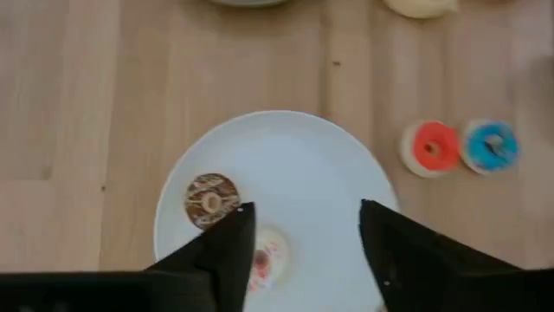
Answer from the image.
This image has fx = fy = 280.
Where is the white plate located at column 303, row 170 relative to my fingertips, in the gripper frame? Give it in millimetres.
10 mm to the right, then 37 mm down, then 128 mm forward

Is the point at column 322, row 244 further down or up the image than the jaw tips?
down

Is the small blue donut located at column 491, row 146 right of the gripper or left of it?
right

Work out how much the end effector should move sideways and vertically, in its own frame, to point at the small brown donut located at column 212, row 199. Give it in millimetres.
64 mm to the left, then 52 mm down

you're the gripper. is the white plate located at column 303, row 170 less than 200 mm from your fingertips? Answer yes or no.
yes

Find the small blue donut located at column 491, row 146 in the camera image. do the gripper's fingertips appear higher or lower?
lower

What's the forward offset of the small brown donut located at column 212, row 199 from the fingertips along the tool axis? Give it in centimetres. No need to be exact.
10 cm

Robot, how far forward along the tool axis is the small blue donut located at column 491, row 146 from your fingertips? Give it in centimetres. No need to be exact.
13 cm

